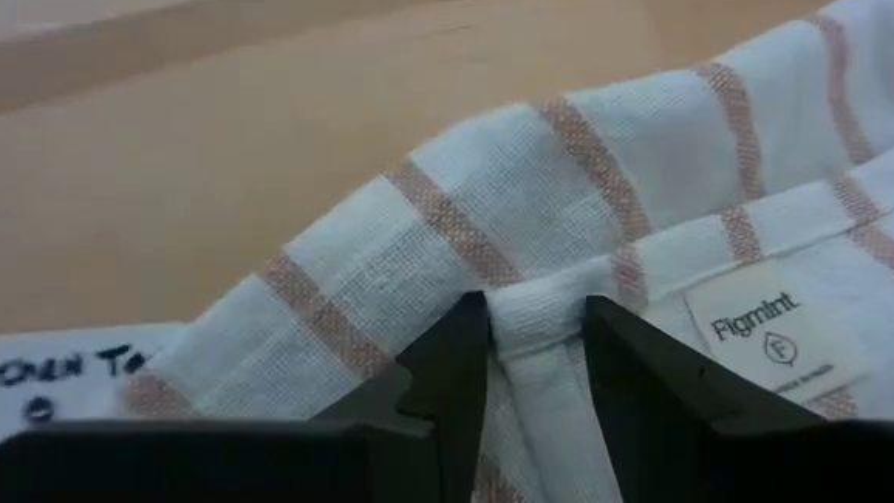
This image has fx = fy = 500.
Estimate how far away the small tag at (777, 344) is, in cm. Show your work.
True size ≈ 3.1 cm
Opposite edges: (715, 279), (824, 392)
Size in the image = sqrt((824 - 715)^2 + (392 - 279)^2) = 157 px
Depth = focal length * true size / size in the image = 500 * 3.1 / 157 = 9.9 cm
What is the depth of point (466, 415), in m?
0.074
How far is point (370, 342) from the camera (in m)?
0.093
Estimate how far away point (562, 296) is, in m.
0.101
